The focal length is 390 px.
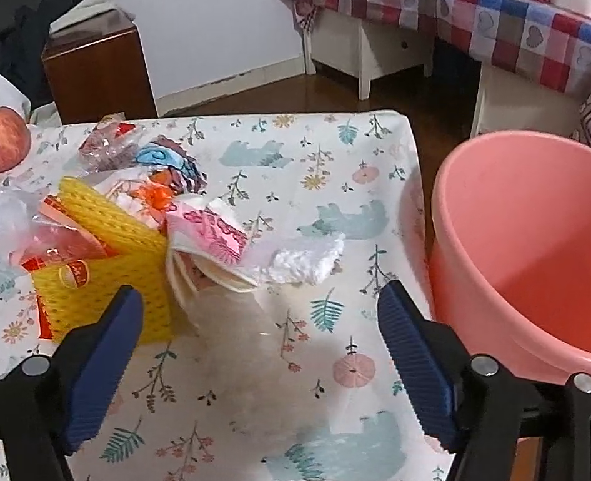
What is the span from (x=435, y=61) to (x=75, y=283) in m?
1.778

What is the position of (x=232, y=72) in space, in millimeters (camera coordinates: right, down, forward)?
(-263, -706, 1508)

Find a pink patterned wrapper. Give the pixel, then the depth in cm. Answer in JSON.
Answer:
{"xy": [212, 237], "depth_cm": 21.9}

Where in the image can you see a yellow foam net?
(115,262)

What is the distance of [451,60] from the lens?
1.505 meters

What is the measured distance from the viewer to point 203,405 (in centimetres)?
18.6

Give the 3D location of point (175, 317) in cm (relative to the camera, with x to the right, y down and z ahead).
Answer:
(-7.2, 4.8, 22.5)

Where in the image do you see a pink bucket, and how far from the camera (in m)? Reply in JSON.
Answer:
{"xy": [565, 262], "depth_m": 0.320}

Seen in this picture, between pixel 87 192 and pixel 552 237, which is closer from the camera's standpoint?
pixel 87 192

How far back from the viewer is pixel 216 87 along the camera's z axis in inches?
59.19

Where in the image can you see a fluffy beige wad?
[240, 331]

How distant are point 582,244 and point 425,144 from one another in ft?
3.214

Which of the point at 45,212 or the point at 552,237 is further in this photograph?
the point at 552,237

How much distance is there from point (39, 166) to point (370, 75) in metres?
1.327

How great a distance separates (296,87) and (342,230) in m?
1.450

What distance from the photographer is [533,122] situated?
90.6 centimetres

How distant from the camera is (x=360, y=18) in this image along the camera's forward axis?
1.189 m

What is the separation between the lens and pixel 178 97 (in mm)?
1441

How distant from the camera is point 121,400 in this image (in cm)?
18.6

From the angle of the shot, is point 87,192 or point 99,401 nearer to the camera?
point 99,401

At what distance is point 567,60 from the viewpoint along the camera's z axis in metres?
0.684
